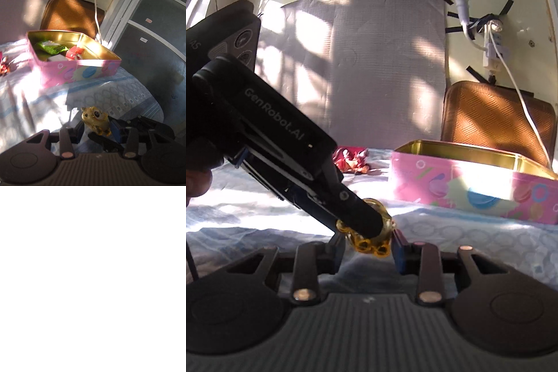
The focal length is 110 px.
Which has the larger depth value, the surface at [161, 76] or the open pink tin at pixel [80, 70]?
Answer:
the surface at [161, 76]
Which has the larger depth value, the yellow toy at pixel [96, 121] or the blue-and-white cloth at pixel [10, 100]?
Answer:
the blue-and-white cloth
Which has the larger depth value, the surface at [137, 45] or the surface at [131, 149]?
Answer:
the surface at [137, 45]
